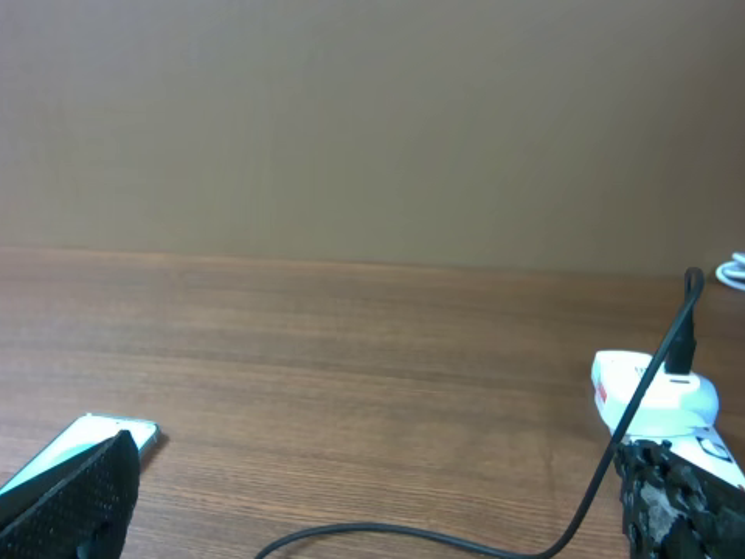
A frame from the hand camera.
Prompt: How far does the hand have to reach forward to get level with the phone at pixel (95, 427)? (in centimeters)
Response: 21 centimeters

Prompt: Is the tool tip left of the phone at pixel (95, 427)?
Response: nope

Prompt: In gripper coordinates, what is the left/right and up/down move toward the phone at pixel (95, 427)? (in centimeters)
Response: left by 21 centimeters / down by 18 centimeters

